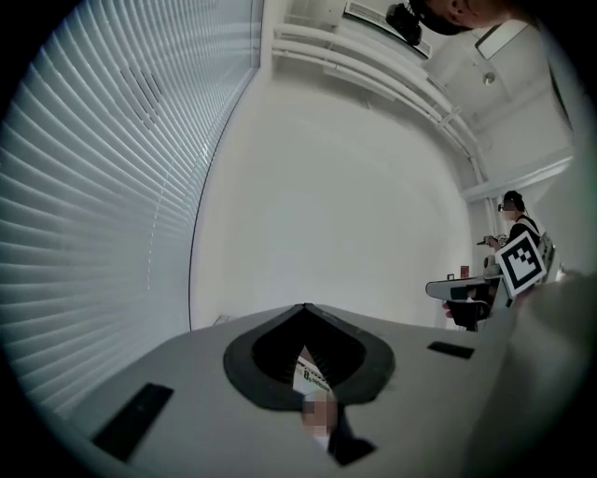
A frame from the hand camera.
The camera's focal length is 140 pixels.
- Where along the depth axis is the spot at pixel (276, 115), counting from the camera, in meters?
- The distance between the lens and the spot at pixel (276, 115) is 0.881 m.
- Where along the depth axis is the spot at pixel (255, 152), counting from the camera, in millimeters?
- The distance between the lens and the spot at pixel (255, 152) is 808 mm.
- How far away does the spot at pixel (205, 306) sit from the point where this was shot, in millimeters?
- Measured from the camera, the spot at pixel (205, 306) is 495 mm away.
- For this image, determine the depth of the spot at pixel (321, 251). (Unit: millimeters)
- In camera coordinates, the spot at pixel (321, 251) has a depth of 798 mm.
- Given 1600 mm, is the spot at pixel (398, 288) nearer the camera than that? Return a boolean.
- True
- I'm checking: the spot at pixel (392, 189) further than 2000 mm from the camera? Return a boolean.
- False
